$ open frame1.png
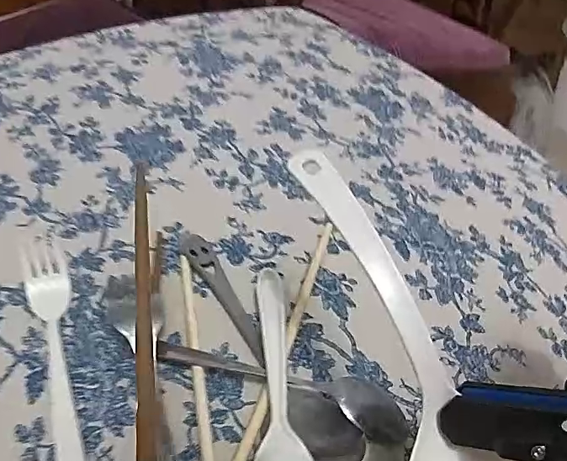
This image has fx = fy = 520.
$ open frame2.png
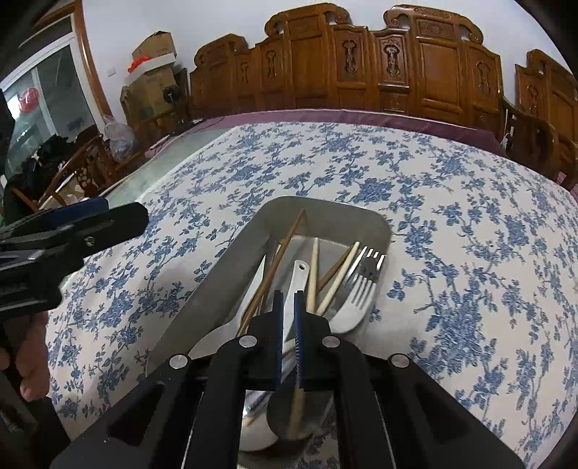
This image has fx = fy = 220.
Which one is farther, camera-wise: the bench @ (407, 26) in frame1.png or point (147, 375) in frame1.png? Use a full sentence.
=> For the bench @ (407, 26) in frame1.png versus point (147, 375) in frame1.png, the deeper object is the bench @ (407, 26) in frame1.png.
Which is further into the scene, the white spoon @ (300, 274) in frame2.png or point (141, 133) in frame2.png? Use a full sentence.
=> Of the white spoon @ (300, 274) in frame2.png and point (141, 133) in frame2.png, the camera is farther from point (141, 133) in frame2.png.
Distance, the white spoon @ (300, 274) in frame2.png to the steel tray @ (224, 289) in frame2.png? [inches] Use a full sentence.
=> The distance from the white spoon @ (300, 274) in frame2.png to the steel tray @ (224, 289) in frame2.png is 2.7 inches.
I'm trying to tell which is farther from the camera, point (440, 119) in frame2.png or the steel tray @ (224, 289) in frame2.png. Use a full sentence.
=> Out of point (440, 119) in frame2.png and the steel tray @ (224, 289) in frame2.png, the one further from the camera is point (440, 119) in frame2.png.
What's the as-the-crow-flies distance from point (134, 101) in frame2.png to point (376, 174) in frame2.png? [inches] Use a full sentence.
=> Measured in 3D, the distance from point (134, 101) in frame2.png to point (376, 174) in frame2.png is 77.3 inches.
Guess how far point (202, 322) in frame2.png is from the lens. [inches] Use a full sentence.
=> The estimated depth of point (202, 322) in frame2.png from the camera is 6.7 inches.
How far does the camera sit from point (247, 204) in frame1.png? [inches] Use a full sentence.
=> The camera is separated from point (247, 204) in frame1.png by 13.2 inches.
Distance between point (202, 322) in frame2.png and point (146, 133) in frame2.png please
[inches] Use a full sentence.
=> Taking depth into account, point (202, 322) in frame2.png and point (146, 133) in frame2.png are 68.5 inches apart.
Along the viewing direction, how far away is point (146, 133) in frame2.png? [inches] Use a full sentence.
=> Along the camera's viewing axis, point (146, 133) in frame2.png is 50.5 inches out.
